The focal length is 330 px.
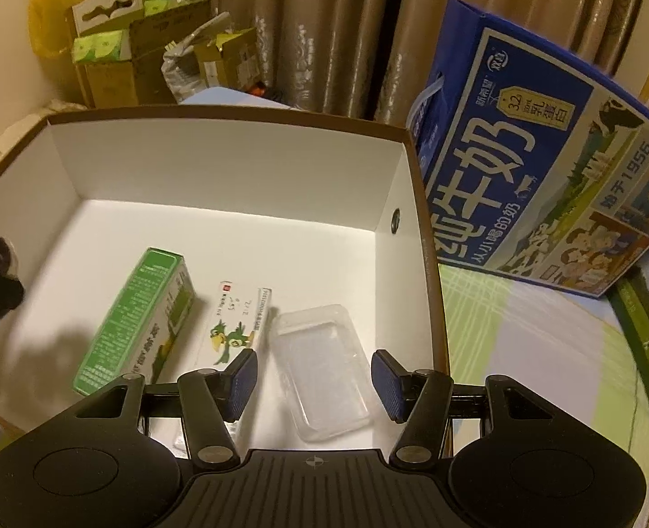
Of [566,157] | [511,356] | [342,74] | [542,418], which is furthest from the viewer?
[342,74]

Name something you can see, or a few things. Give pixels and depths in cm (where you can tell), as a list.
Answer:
- green carton (139, 320): 18.4 cm
- white storage box (225, 175): 28.2 cm
- white medicine box (236, 320): 22.6 cm
- clear plastic case (320, 370)

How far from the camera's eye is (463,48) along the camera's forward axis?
168 millimetres

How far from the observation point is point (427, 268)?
16.7 centimetres

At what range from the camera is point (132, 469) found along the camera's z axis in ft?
0.15

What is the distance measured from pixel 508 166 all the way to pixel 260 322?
0.697 feet

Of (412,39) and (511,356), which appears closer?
(511,356)

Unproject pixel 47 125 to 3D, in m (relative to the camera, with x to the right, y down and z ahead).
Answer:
(-0.267, -0.138, 0.226)

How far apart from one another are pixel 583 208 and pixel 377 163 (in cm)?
18.6

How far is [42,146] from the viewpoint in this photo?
0.23 metres

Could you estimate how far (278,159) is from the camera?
0.27 metres

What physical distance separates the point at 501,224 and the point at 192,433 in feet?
0.91

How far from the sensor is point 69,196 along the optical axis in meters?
0.29

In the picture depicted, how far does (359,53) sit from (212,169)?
3.695 ft

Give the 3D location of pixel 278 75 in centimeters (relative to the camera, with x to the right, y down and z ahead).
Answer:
(-21.8, -91.5, 145.8)

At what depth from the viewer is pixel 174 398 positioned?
0.08m

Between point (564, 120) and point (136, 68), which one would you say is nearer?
point (564, 120)

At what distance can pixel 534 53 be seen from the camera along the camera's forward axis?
0.15m
